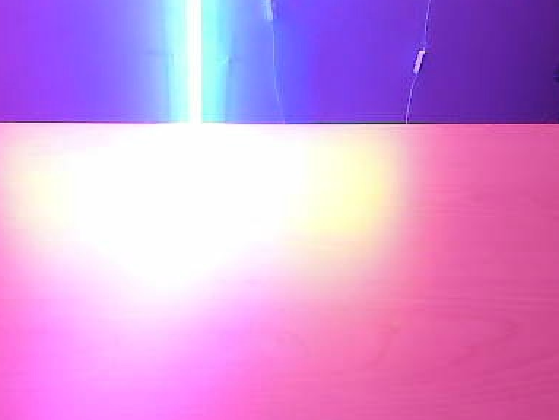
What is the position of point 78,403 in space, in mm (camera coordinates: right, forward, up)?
(-100, 319, -96)

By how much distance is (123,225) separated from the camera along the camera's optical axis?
49.4cm

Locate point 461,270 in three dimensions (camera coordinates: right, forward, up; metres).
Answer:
(0.123, 0.456, -0.041)

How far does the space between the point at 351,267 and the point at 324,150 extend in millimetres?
224

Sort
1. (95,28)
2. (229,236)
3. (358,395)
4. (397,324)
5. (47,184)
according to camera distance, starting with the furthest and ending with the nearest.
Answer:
(95,28) → (47,184) → (229,236) → (397,324) → (358,395)

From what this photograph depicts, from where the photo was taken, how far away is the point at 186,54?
6.042ft

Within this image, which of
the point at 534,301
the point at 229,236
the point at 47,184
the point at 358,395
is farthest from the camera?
the point at 47,184

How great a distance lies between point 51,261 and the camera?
1.449 feet

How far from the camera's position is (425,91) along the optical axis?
1948 millimetres

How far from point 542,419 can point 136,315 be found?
0.226 m

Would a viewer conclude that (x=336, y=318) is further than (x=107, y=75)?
No

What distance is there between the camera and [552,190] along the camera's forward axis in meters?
0.588

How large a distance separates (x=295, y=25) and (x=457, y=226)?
56.14 inches

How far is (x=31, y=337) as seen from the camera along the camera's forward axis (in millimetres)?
364

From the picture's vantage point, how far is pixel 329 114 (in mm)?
1957

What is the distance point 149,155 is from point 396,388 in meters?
0.371

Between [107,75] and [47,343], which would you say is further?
[107,75]

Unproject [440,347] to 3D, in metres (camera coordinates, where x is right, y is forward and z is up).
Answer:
(0.090, 0.375, -0.078)

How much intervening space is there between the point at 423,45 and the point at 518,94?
31.9 cm

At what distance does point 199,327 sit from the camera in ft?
1.251

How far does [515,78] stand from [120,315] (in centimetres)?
179.0

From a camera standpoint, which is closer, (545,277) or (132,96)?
(545,277)

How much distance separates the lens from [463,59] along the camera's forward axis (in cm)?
191.8
